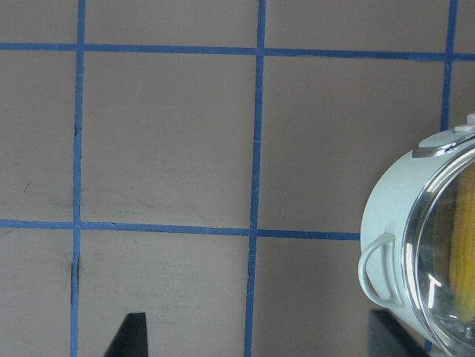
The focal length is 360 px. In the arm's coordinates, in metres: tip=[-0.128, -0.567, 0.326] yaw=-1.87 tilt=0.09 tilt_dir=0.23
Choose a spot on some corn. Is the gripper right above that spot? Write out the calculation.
Corn: pixel (462, 266)
Going straight down, the gripper lands at: (246, 225)
Offset right in the image ≈ 0.237 m
Offset up in the image ≈ -0.036 m
Image right, in the arm's axes = (cos(yaw), sin(yaw)) = (cos(-1.87), sin(-1.87)) = (-0.295, -0.956)
Image up, in the arm's axes = (-sin(yaw), cos(yaw)) = (0.956, -0.295)
Move = offset right × image right + offset up × image up = 0.237 × (-0.295, -0.956) + (-0.036) × (0.956, -0.295) = (-0.104, -0.216) m
Target = tip + move = (-0.128, -0.567) + (-0.104, -0.216) = (-0.232, -0.783) m
Length of the move = √((-0.104)² + (-0.216)²) = 0.240 m
Lined up (within 0.02 m)? 0.240 ≥ 0.02, so no
